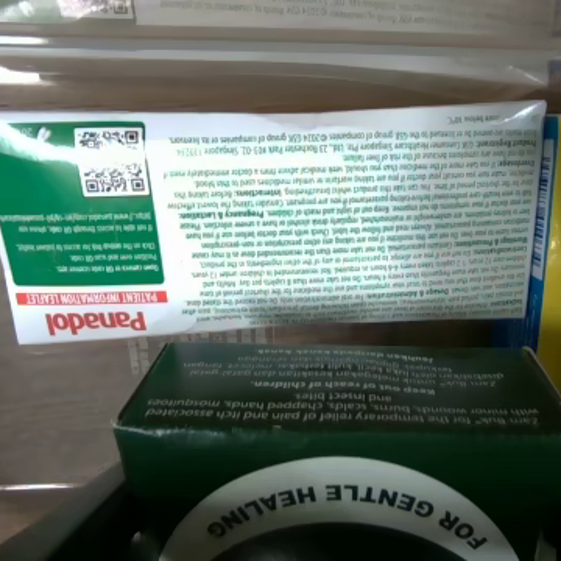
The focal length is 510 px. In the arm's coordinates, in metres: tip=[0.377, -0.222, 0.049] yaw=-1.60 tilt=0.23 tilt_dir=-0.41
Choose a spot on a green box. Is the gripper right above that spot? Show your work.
Green box: pixel (334, 413)
Spot straight below the gripper: (342, 460)
Error right in the image ≈ -0.004 m
Error up in the image ≈ 0.022 m
Image right, in the arm's axes = (cos(yaw), sin(yaw)) = (cos(-1.60), sin(-1.60)) = (-0.029, -1.000)
Image up, in the arm's axes = (-sin(yaw), cos(yaw)) = (1.000, -0.029)
Move = error right × image right + error up × image up = -0.004 × (-0.029, -1.000) + 0.022 × (1.000, -0.029) = (0.022, 0.003) m
New position = tip + move = (0.377, -0.222) + (0.022, 0.003) = (0.399, -0.219) m
Distance to move = √(0.022² + 0.003²) = 0.022 m
Lined up (within 0.02 m)? 0.022 ≥ 0.02, so no
